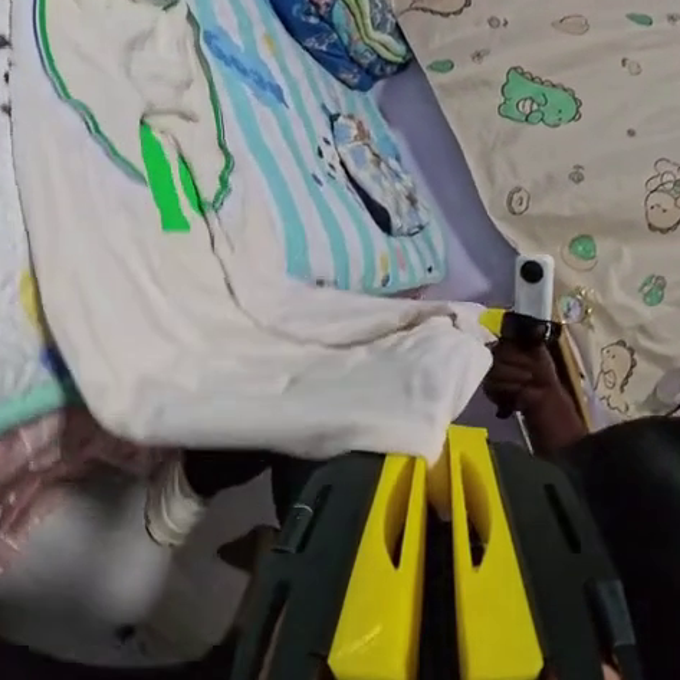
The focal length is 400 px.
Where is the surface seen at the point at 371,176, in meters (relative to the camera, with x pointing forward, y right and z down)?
(0.922, 0.058, -0.381)

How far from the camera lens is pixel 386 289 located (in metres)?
0.88

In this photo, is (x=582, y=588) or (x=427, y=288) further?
(x=427, y=288)

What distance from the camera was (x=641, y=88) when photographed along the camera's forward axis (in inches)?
33.58

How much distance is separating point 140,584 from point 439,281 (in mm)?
1098

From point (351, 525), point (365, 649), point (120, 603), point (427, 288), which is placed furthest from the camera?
point (427, 288)

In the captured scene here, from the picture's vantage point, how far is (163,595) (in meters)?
0.67

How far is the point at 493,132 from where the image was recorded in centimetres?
104.6

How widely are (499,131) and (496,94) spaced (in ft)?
0.38

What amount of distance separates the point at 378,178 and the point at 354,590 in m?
0.98

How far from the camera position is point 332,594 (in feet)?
0.22

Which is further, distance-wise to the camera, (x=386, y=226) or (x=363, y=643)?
(x=386, y=226)

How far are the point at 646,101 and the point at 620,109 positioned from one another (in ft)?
0.30

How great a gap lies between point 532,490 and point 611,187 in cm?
121.2

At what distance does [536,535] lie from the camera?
0.07m

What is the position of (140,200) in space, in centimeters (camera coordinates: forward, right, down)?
(29.9, -15.8, -11.1)

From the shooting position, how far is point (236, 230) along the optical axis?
0.41m

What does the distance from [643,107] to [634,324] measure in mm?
662

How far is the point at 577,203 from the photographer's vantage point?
996 millimetres

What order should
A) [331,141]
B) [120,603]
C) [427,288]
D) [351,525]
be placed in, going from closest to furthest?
1. [351,525]
2. [120,603]
3. [331,141]
4. [427,288]

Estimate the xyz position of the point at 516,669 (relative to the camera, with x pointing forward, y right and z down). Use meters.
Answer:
(0.046, 0.026, 0.052)

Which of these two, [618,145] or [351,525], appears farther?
[618,145]

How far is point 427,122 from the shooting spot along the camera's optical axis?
1.18 m
